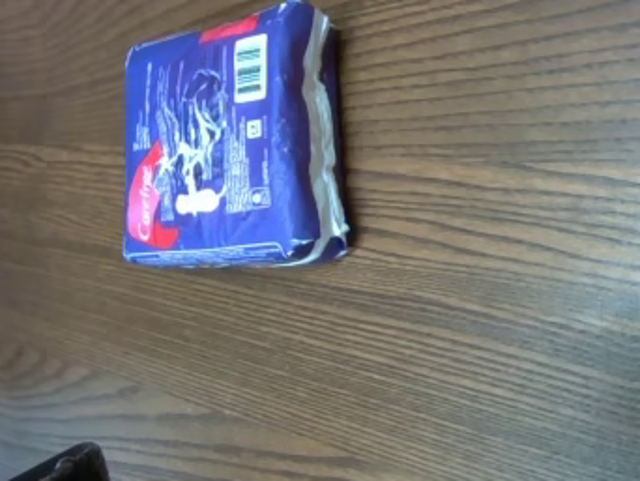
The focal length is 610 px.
Q1. Holding the gripper still, which way must the barcode at 249,45 be shifted, right or left as the camera sees it, to end up at the gripper?
A1. Right

Q2. With pixel x growing to the right, is the barcode at 249,45's x-coordinate smaller or larger than the gripper's in the camera image?
A2. Smaller

